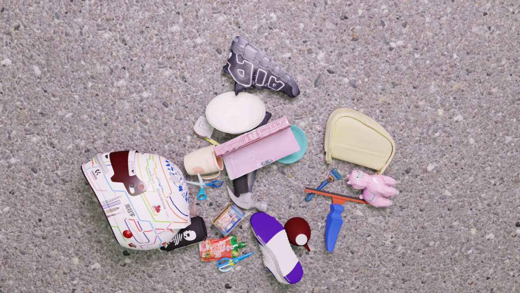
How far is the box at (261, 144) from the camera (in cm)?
108.9
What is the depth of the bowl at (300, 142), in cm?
116.3
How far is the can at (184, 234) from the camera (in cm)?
116.2
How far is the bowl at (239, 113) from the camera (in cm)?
111.5
